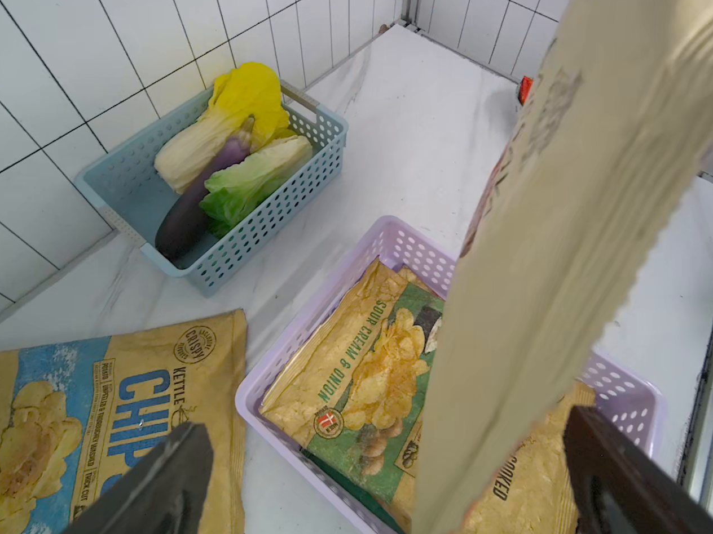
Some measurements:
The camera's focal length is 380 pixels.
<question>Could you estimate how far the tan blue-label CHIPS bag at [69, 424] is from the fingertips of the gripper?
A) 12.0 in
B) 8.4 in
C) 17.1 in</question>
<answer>C) 17.1 in</answer>
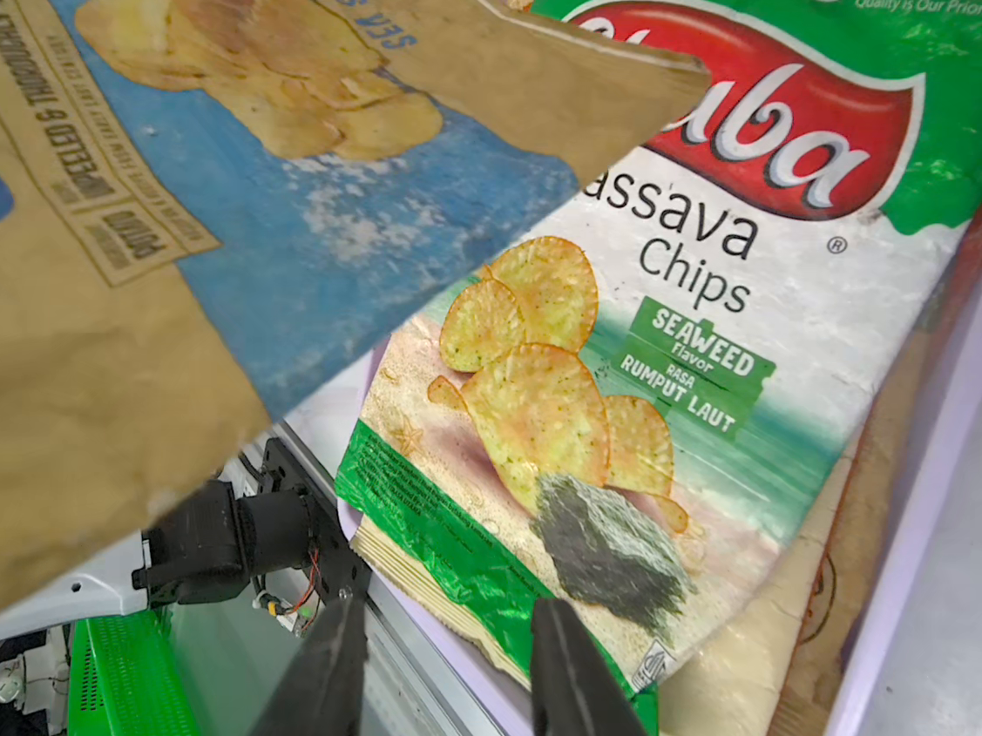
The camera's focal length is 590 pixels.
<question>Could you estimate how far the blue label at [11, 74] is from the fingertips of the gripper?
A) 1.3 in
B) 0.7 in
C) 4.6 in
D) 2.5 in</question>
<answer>C) 4.6 in</answer>
